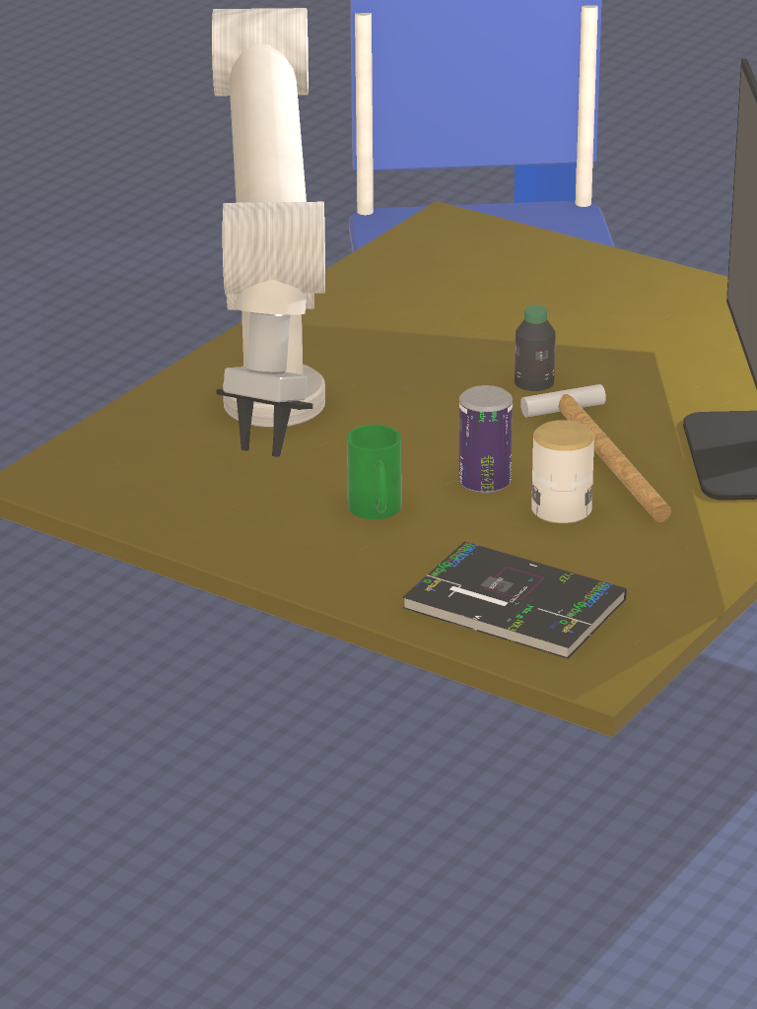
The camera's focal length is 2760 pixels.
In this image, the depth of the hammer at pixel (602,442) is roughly 12 ft.
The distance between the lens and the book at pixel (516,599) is 10 ft.
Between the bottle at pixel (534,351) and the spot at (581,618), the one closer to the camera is the spot at (581,618).
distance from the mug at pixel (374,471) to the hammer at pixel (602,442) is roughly 1 ft
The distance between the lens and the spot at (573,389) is 12 ft.
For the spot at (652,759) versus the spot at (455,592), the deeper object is the spot at (652,759).
